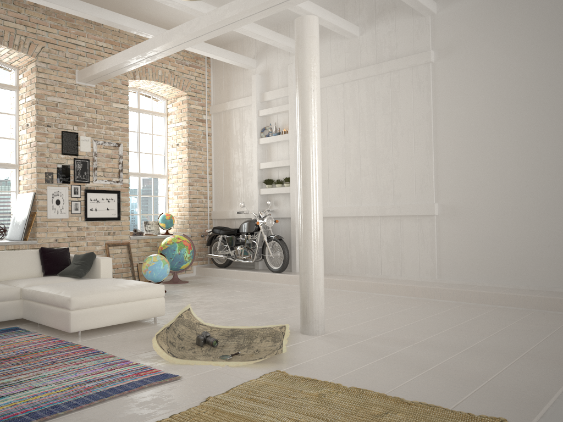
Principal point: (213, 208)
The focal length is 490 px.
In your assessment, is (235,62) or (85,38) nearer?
(85,38)

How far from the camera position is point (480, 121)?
6.75 meters

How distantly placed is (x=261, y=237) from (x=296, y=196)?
99cm

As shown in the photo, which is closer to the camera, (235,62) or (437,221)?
(437,221)

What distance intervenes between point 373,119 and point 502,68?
1.90 meters

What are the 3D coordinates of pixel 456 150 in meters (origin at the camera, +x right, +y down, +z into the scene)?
(3.45, -0.83, 6.96)

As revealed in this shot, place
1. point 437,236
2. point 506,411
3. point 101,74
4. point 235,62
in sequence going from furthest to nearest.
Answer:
point 235,62 → point 101,74 → point 437,236 → point 506,411

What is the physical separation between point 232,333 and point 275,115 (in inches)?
215

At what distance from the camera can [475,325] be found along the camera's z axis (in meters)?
5.05

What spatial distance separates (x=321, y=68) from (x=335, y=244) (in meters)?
3.06

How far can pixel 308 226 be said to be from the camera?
186 inches

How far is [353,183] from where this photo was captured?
8091 mm

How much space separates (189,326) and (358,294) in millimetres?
3333

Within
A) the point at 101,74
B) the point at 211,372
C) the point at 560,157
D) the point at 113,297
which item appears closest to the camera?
the point at 211,372

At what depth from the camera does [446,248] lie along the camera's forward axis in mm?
7055

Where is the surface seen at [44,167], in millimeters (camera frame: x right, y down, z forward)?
(-2703, -656, 7808)

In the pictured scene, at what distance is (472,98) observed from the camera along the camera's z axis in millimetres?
6817

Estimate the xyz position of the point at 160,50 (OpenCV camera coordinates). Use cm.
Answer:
(-75, -220, 682)

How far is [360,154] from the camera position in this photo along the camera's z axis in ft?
26.3

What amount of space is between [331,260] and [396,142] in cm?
222

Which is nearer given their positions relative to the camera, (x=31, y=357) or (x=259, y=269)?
(x=31, y=357)

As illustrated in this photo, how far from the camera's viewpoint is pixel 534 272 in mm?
6274

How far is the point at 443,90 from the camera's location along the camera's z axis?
7091 mm
